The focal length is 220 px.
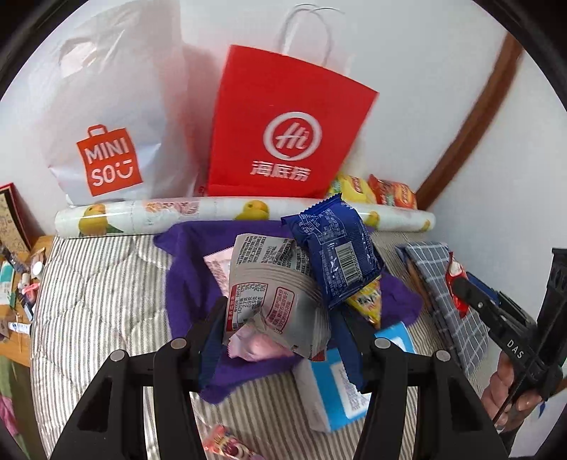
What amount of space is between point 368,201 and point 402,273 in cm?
18.4

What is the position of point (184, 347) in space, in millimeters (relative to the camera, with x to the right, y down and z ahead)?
(-36, 38, 70)

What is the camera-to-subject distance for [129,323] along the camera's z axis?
20.7 centimetres

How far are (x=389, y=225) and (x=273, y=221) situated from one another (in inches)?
11.22

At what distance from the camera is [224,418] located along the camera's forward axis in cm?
17.5

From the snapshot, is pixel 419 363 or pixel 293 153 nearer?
pixel 419 363

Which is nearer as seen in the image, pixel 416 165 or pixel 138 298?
pixel 138 298

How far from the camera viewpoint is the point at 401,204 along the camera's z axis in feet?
1.767

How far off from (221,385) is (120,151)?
11.77 inches

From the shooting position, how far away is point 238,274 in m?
0.106

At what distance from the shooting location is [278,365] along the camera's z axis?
201mm

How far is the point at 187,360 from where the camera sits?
2.65 inches

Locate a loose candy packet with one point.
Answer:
[226,442]

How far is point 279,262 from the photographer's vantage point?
4.27 inches

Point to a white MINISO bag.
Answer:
(106, 134)

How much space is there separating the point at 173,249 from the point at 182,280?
0.220 ft

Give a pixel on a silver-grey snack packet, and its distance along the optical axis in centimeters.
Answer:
[272,286], 9.9 centimeters

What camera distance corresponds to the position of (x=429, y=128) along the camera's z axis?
1.424 ft

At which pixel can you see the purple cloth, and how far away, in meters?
(188, 304), 0.219 meters

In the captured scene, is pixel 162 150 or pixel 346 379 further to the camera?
pixel 162 150

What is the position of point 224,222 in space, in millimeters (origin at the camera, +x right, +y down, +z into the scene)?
(-79, -34, 306)
